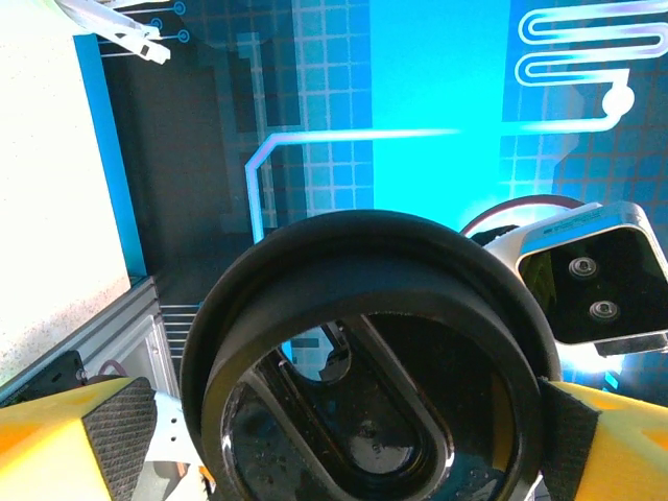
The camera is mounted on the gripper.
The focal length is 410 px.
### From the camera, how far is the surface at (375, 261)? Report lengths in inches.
3.2

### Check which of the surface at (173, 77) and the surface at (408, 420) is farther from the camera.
surface at (173, 77)

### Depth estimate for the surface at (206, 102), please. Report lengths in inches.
24.7

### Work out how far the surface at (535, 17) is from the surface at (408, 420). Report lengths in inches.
25.2

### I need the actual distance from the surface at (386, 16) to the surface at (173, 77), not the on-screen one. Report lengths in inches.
13.0

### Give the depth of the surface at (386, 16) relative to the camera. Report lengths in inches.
22.3

